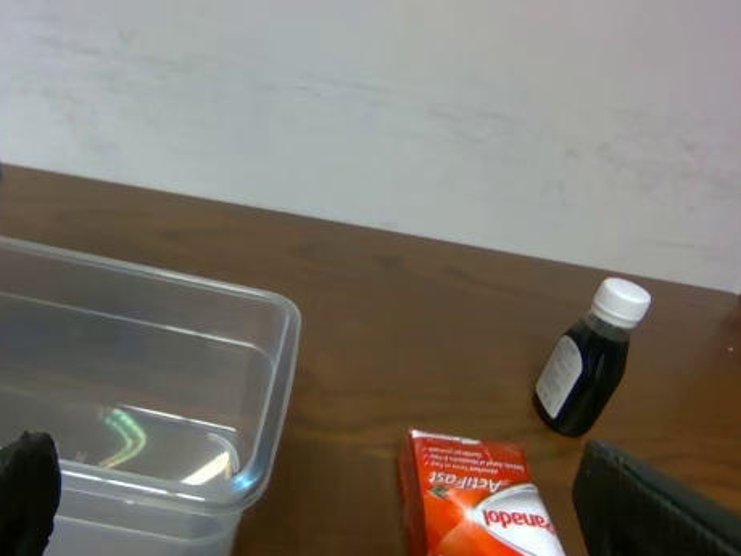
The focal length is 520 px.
1. Trimming one side off the image so that the white cap at (x=622, y=298) stays in, which side goes, the right or left?
Left.
2. Suppose a robot must pull the white cap at (x=622, y=298), not push it, so it ends up further off-centre in the image. Which side of the white cap at (x=622, y=298) should the gripper hold, right or left?
Right.
